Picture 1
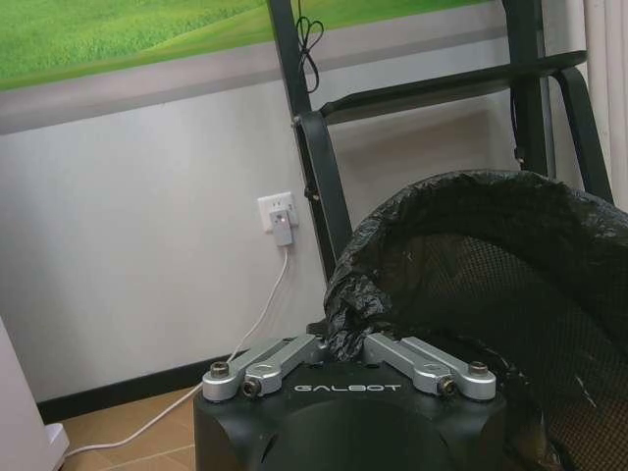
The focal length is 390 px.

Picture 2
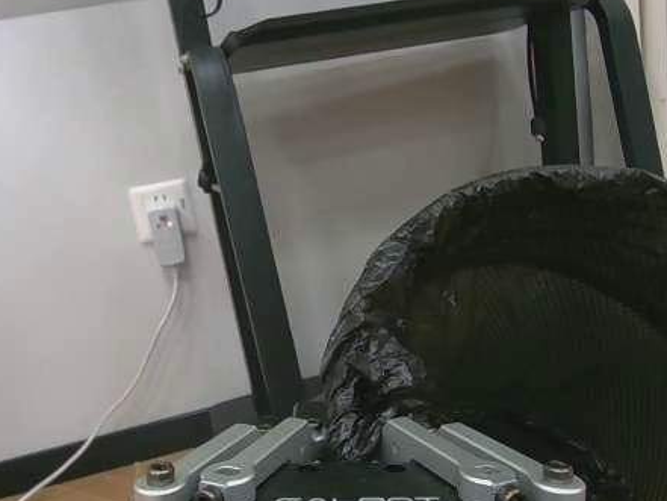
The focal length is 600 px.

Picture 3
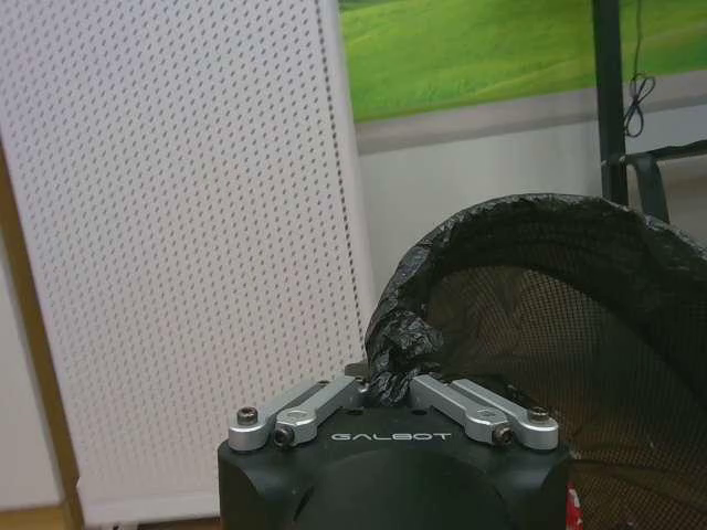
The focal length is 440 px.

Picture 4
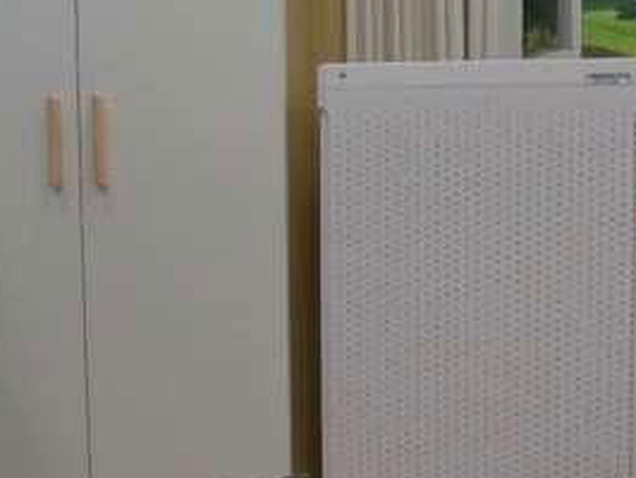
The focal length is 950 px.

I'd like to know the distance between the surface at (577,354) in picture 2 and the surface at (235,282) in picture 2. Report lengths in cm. 58.4 cm
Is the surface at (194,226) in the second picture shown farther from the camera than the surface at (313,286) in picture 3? yes
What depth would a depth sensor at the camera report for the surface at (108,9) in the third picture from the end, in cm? 82.1 cm
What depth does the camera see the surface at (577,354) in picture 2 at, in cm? 26.3 cm
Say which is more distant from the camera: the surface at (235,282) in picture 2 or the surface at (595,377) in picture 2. the surface at (235,282) in picture 2
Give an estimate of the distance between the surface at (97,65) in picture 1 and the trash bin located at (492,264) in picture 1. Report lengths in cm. 90.5 cm
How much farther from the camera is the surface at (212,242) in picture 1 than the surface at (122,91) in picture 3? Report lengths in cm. 28.4 cm
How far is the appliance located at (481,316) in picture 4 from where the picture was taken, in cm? 152.0 cm
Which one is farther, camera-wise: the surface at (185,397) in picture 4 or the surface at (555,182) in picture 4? the surface at (185,397) in picture 4
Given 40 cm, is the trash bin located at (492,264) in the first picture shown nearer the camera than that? yes
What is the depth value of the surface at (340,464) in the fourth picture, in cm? 161.0 cm
